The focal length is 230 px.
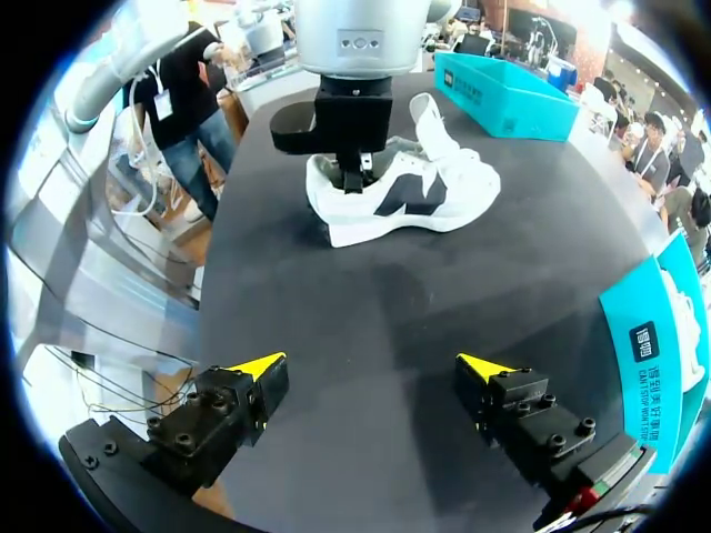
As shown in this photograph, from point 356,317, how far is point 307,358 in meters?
0.081

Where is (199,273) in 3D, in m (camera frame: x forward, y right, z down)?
(0.890, -0.815, 0.002)

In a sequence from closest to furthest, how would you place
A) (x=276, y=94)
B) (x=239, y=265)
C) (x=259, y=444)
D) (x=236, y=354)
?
(x=259, y=444), (x=236, y=354), (x=239, y=265), (x=276, y=94)

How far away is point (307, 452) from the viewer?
0.700 ft

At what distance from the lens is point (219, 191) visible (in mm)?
1539

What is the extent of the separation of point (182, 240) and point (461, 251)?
204.0cm

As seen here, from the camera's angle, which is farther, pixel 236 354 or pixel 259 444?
pixel 236 354

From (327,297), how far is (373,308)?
63 millimetres

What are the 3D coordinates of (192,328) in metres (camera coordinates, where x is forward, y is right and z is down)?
(0.550, -0.550, 0.169)

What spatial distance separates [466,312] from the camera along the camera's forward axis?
0.893 feet

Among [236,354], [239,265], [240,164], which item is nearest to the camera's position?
[236,354]

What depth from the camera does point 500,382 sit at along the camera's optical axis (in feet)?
0.224

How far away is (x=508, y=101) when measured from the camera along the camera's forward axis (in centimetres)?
33.4

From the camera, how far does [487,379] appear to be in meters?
0.078

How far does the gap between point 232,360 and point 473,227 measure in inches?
15.91

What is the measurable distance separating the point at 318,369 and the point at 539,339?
11.35 inches

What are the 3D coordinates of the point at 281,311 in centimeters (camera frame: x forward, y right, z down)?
(29.9, -12.2, 5.2)

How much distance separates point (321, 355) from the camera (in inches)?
10.54

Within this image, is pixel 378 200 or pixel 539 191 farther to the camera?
pixel 539 191

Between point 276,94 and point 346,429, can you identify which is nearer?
point 346,429

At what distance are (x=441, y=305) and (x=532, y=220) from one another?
231 millimetres

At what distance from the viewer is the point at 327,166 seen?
0.264 metres

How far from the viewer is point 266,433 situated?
0.225 m
